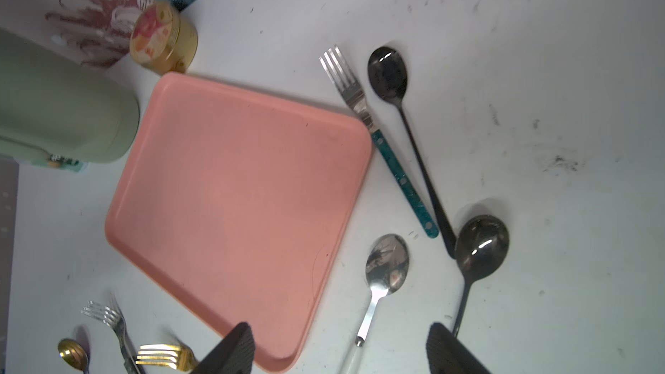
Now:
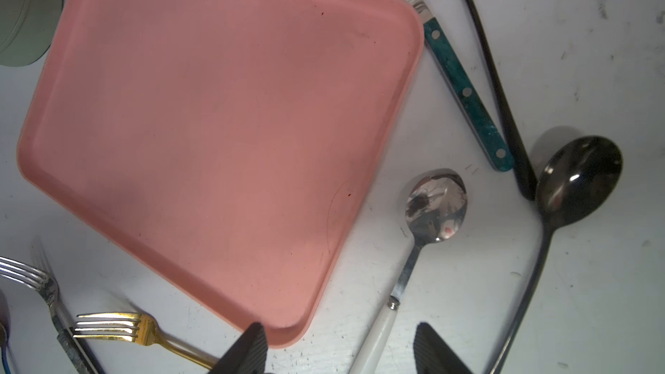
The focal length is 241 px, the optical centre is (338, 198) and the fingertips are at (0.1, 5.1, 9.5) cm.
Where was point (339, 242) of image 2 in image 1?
[320, 290]
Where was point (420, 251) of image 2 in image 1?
[378, 298]
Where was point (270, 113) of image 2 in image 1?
[273, 195]
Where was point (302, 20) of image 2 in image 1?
[294, 129]
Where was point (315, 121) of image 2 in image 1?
[303, 200]
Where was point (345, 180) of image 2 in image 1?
[323, 244]
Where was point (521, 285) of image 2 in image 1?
[452, 325]
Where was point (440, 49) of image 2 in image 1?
[384, 151]
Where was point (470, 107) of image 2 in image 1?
[406, 191]
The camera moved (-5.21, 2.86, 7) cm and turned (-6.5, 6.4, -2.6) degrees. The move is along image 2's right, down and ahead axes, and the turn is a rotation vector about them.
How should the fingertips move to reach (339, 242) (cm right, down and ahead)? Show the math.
Same point in image 1: (320, 290)
Lens distortion: small
With the camera's turn undone = (320, 290) rotated by (6.5, -6.4, 2.6) degrees = (290, 259)
Parallax in x = 290 - 339 = -49 px
Pixels from centre = 290 - 338 = -48 px
Depth = (focal length * move right - pixels from centre * move ahead) / parallax = (241 * (-5.21) - (-48) * 7) / (-49) = (-1255.61 - (-336)) / (-49) = -919.61 / (-49) = 18.8 cm
Right of the camera ≈ 0.1 cm
Down from the camera ≈ 3.2 cm
Offset = (right, down, depth) - fingertips = (0.1, 3.2, 18.8) - (0.1, 5.1, 9.5) = (0.0, -1.9, 9.3) cm
Would the fingertips close on that exact spot? no
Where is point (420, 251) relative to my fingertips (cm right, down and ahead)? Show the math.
Same point in image 1: (378, 298)
Lens distortion: small
With the camera's turn undone = (378, 298) rotated by (6.5, -6.4, 2.6) degrees = (346, 267)
Parallax in x = 346 - 420 = -74 px
Pixels from centre = 346 - 338 = 8 px
Depth = (focal length * move right - pixels from centre * move ahead) / parallax = (241 * (-5.21) - 8 * 7) / (-74) = (-1255.61 - 56) / (-74) = -1311.61 / (-74) = 17.7 cm
Right of the camera ≈ 6.1 cm
Down from the camera ≈ 3.6 cm
Offset = (right, down, depth) - fingertips = (6.1, 3.6, 17.7) - (0.1, 5.1, 9.5) = (6.0, -1.5, 8.2) cm
Would the fingertips close on that exact spot? no
